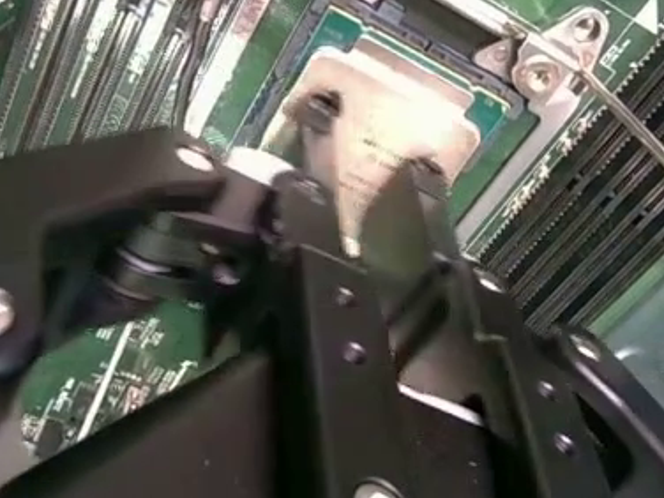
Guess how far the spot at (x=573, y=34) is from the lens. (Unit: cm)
14.6cm
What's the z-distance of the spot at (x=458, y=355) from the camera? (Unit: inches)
4.2in
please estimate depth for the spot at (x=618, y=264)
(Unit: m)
0.181m
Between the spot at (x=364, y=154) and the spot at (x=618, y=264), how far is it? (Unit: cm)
7.5cm
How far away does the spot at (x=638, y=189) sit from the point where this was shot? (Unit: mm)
169mm
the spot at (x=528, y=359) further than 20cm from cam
No
